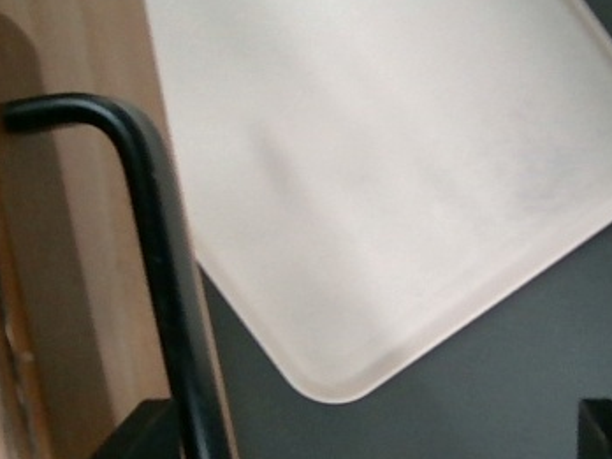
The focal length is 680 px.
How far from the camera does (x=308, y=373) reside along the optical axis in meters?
0.43

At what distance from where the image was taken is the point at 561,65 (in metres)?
0.37

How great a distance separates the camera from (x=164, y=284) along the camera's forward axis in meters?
0.17

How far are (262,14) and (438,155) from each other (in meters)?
0.13

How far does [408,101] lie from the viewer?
392mm

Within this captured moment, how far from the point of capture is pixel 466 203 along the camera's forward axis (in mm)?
394

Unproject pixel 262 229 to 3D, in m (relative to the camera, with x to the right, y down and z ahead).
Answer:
(-0.025, -0.001, 0.423)

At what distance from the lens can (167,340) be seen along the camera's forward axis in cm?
16.4

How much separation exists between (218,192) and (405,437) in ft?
0.62

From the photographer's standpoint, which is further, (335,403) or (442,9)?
(335,403)

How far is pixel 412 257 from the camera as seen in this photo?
406 mm

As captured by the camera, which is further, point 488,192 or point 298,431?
point 298,431

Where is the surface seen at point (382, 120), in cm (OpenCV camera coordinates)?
(4.6, -6.5, 39.7)

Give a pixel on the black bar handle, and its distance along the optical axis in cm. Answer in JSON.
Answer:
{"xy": [171, 336], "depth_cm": 16.4}

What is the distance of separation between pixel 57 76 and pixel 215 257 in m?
0.24

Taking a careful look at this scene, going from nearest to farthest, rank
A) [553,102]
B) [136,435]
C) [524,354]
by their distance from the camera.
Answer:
[136,435]
[553,102]
[524,354]

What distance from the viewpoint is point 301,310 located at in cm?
42.5

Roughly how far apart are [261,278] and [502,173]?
0.524ft
